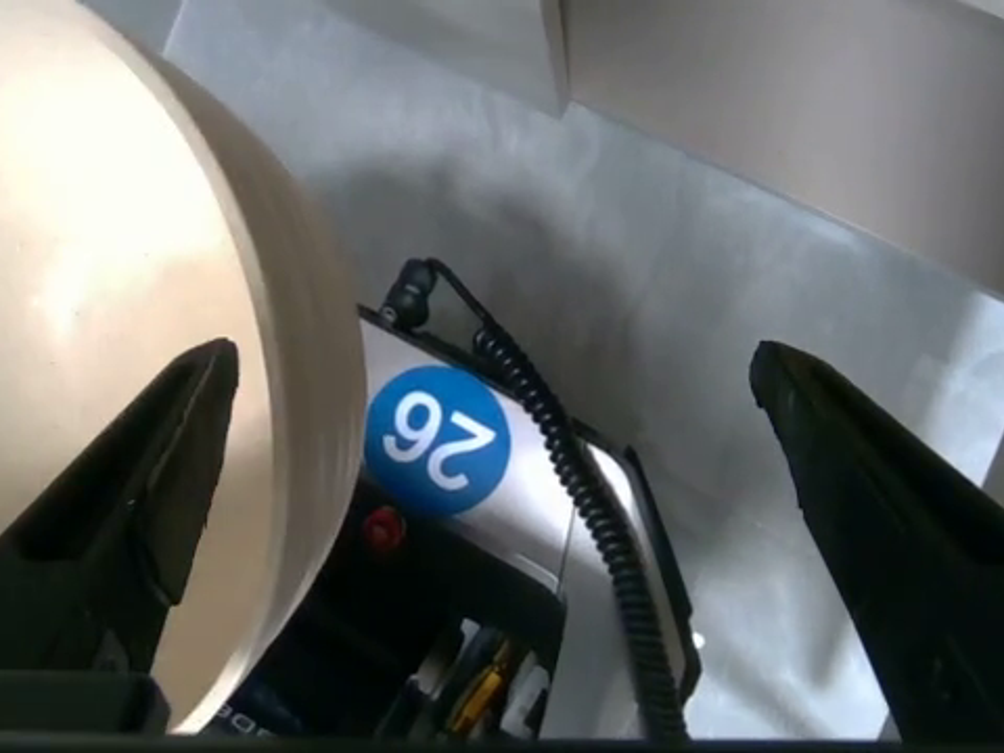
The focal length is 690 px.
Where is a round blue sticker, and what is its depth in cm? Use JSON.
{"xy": [436, 440], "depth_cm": 45.0}
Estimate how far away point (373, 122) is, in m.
0.685
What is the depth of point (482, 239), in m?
0.677
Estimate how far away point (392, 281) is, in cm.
69.8
